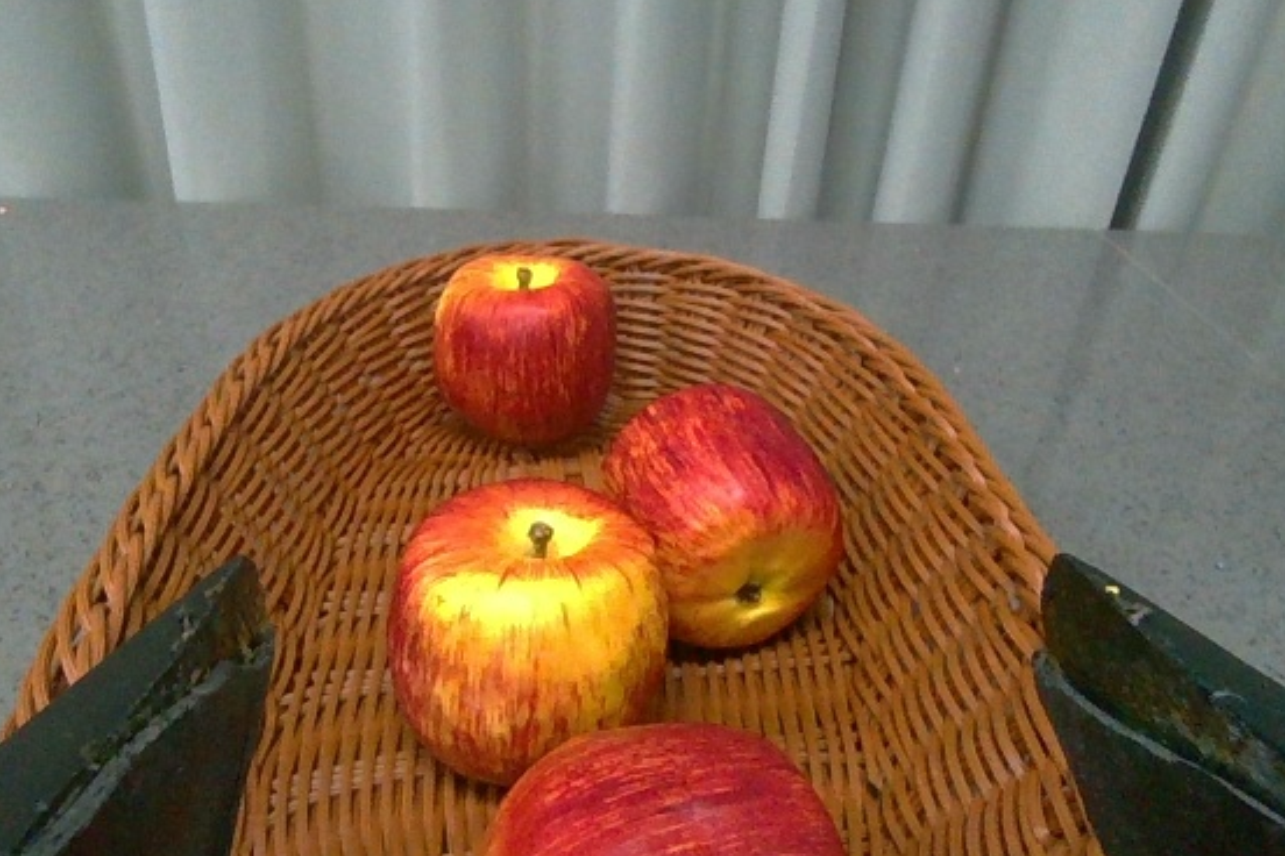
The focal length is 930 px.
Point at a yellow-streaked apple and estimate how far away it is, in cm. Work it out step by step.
Pixel: (527, 624)
Edge pixels: (389, 632), (666, 632)
Apparent size = 666 − 389 = 277 px
Physical size ≈ 6.6 cm
Depth = focal length × physical size / apparent size = 930 × 6.6 / 277 = 22.2 cm
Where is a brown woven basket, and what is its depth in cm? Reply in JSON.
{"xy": [275, 431], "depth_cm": 30.9}
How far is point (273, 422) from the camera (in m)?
0.309
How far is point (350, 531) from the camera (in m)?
0.321
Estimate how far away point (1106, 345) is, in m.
0.477
